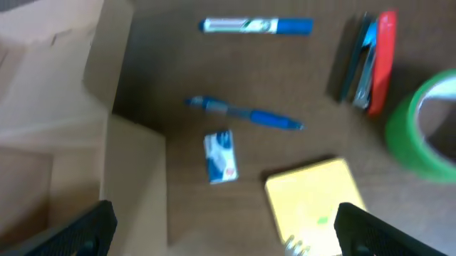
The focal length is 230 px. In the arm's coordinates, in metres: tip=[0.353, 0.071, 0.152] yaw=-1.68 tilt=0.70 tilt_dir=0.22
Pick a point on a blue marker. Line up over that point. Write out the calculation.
Blue marker: pixel (290, 25)
Where the gripper would land: (266, 193)
Offset right in the picture ≈ 0.035 m
Offset up in the picture ≈ 0.190 m
Picture right, in the arm's axes = (cos(yaw), sin(yaw)) = (cos(-1.68), sin(-1.68)) = (-0.109, -0.994)
Picture up, in the arm's axes = (-sin(yaw), cos(yaw)) = (0.994, -0.109)
Move = offset right × picture right + offset up × picture up = 0.035 × (-0.109, -0.994) + 0.190 × (0.994, -0.109) = (0.185, -0.056) m
Goal = tip + move = (0.353, 0.071) + (0.185, -0.056) = (0.538, 0.015) m
Length of the move = √(0.185² + (-0.056)²) = 0.193 m
Already lined up (within 0.02 m)? 0.193 ≥ 0.02, so no
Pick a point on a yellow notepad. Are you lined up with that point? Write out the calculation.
Yellow notepad: pixel (308, 190)
Where the gripper would land: (266, 193)
Offset right in the picture ≈ 0.042 m
Offset up in the picture ≈ 0.004 m
Picture right, in the arm's axes = (cos(yaw), sin(yaw)) = (cos(-1.68), sin(-1.68)) = (-0.109, -0.994)
Picture up, in the arm's axes = (-sin(yaw), cos(yaw)) = (0.994, -0.109)
Move = offset right × picture right + offset up × picture up = 0.042 × (-0.109, -0.994) + 0.004 × (0.994, -0.109) = (-0.001, -0.042) m
Goal = tip + move = (0.353, 0.071) + (-0.001, -0.042) = (0.352, 0.029) m
Length of the move = √((-0.001)² + (-0.042)²) = 0.042 m
Lined up (within 0.02 m)? 0.042 ≥ 0.02, so no
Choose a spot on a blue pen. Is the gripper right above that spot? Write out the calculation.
Blue pen: pixel (265, 118)
Where the gripper would land: (266, 193)
Offset right in the picture ≈ 0.001 m
Offset up in the picture ≈ 0.081 m
Picture right, in the arm's axes = (cos(yaw), sin(yaw)) = (cos(-1.68), sin(-1.68)) = (-0.109, -0.994)
Picture up, in the arm's axes = (-sin(yaw), cos(yaw)) = (0.994, -0.109)
Move = offset right × picture right + offset up × picture up = 0.001 × (-0.109, -0.994) + 0.081 × (0.994, -0.109) = (0.080, -0.010) m
Goal = tip + move = (0.353, 0.071) + (0.080, -0.010) = (0.433, 0.061) m
Length of the move = √(0.080² + (-0.010)²) = 0.081 m
Lined up (within 0.02 m)? 0.081 ≥ 0.02, so no
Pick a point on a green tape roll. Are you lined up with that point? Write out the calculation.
Green tape roll: pixel (414, 152)
Where the gripper would land: (266, 193)
Offset right in the picture ≈ 0.124 m
Offset up in the picture ≈ 0.037 m
Picture right, in the arm's axes = (cos(yaw), sin(yaw)) = (cos(-1.68), sin(-1.68)) = (-0.109, -0.994)
Picture up, in the arm's axes = (-sin(yaw), cos(yaw)) = (0.994, -0.109)
Move = offset right × picture right + offset up × picture up = 0.124 × (-0.109, -0.994) + 0.037 × (0.994, -0.109) = (0.023, -0.127) m
Goal = tip + move = (0.353, 0.071) + (0.023, -0.127) = (0.376, -0.056) m
Length of the move = √(0.023² + (-0.127)²) = 0.129 m
Lined up (within 0.02 m)? 0.129 ≥ 0.02, so no
